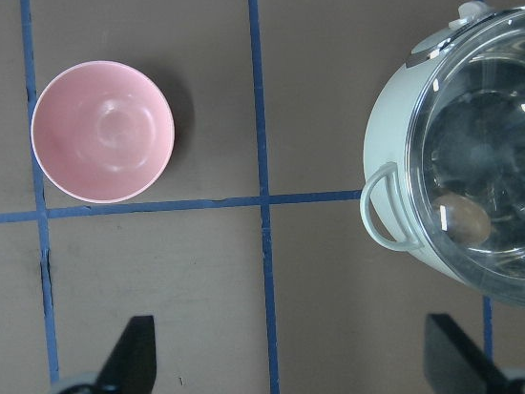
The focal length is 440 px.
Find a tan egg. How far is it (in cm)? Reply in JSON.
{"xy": [465, 221], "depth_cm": 41.1}
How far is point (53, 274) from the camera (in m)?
0.478
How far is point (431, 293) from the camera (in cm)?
48.5
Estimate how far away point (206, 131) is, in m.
0.473
